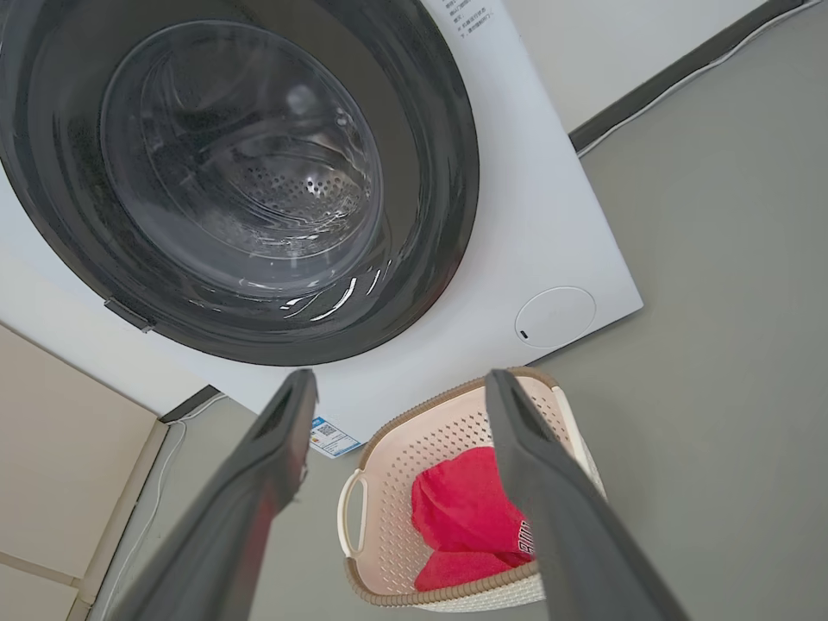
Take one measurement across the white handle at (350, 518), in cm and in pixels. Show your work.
Actual size ≈ 11.3 cm
Edges: (347, 557), (355, 470)
Size in pixels = sqrt((355 - 347)^2 + (557 - 470)^2) = 87 px
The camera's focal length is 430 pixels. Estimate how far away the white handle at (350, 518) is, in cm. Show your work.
Depth = focal length * actual size / size in pixels = 430 * 11.3 / 87 = 55.9 cm
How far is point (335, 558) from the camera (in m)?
0.725
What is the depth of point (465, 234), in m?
0.485
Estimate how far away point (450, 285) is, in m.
0.575
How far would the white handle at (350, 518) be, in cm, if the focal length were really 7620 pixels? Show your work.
Depth = focal length * actual size / size in pixels = 7620 * 11.3 / 87 = 989.7 cm
